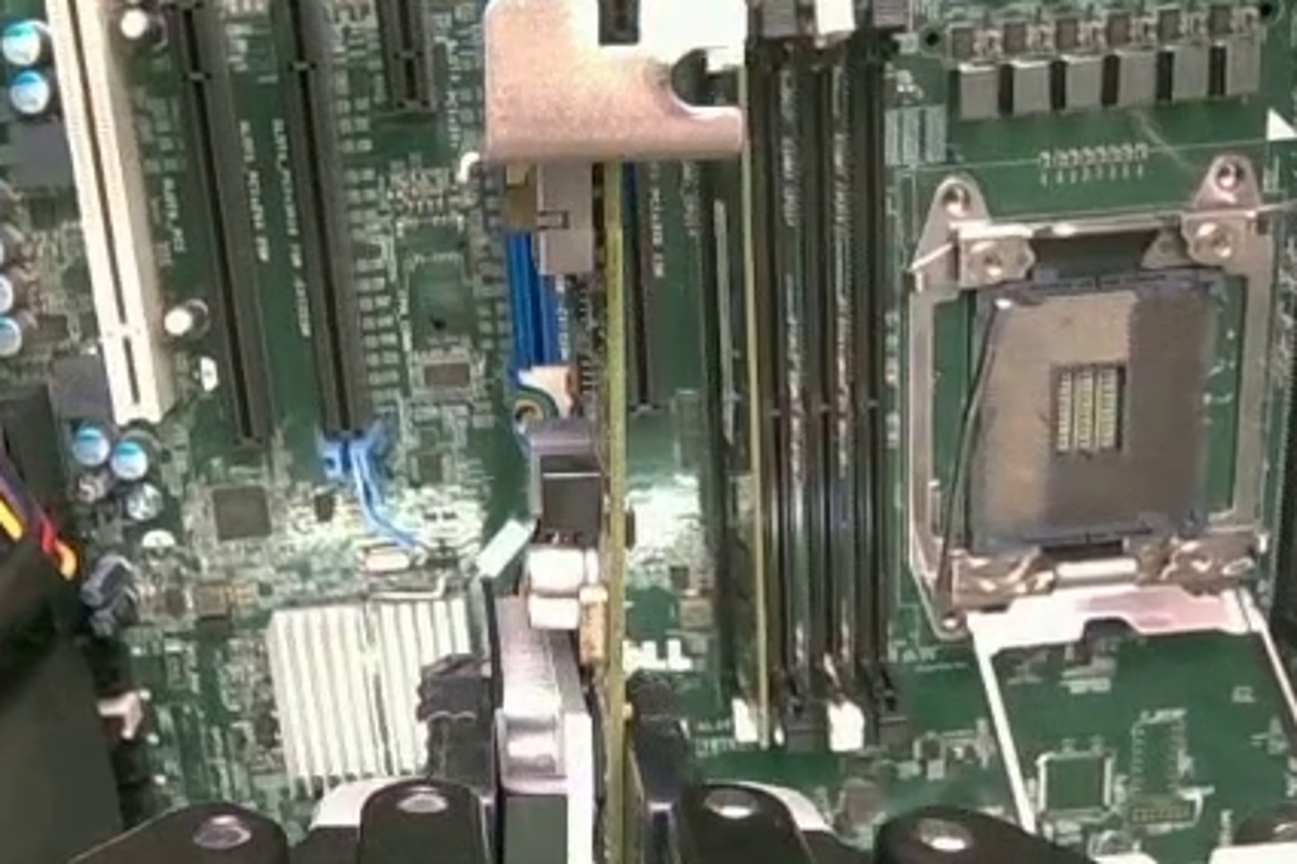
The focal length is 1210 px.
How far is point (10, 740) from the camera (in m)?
0.209
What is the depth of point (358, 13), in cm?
23.5
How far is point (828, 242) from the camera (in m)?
0.243
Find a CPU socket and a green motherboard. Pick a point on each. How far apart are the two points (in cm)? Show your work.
CPU socket: at (1087, 401), depth ≈ 25.2 cm
Green motherboard: at (425, 306), depth ≈ 24.9 cm
Offset in the image plane ≈ 14.1 cm
Depth offset = 25.2 - 24.9 = 0.3 cm
Total distance = √(offset in the image plane² + depth offset²) = √(14.1² + 0.3²) = 14.1 cm
